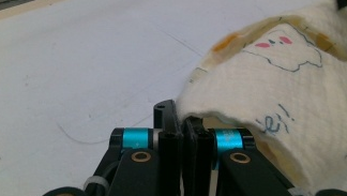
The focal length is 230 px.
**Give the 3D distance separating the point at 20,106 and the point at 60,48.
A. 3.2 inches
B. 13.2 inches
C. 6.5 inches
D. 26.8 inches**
A

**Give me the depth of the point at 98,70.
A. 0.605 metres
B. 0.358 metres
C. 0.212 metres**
C

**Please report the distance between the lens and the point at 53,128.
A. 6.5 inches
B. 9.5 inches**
A

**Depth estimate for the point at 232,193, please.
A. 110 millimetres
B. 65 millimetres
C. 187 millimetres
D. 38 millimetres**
B

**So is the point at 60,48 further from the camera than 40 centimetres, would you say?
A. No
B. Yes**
A

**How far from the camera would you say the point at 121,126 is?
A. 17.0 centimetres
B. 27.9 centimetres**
A

